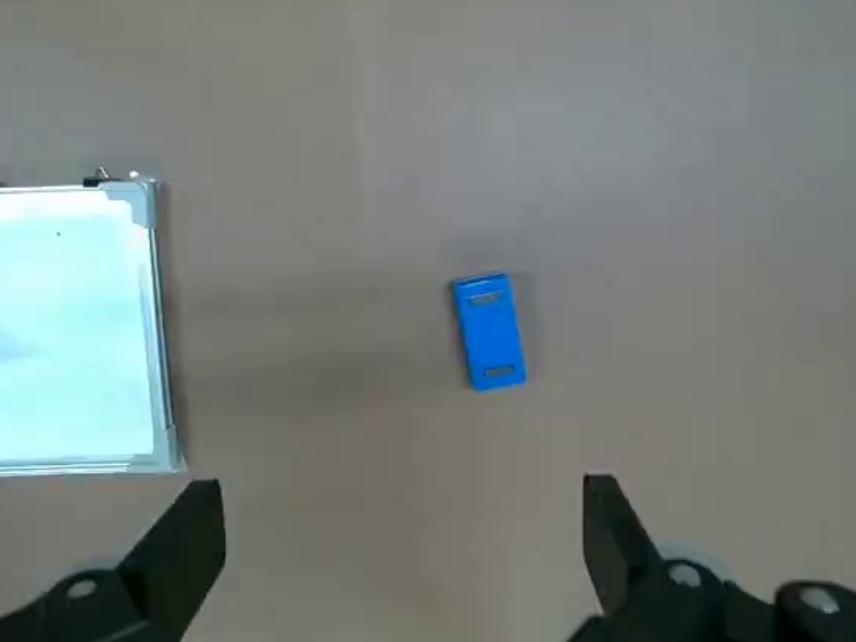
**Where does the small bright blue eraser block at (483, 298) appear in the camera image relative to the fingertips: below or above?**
In the camera image, the small bright blue eraser block at (483, 298) is above the fingertips.

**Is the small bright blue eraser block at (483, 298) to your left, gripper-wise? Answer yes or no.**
No.

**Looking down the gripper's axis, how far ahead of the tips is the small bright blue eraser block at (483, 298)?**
16.7 in more.

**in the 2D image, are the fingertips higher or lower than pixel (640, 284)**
In the 2D image, the fingertips appear lower than pixel (640, 284).

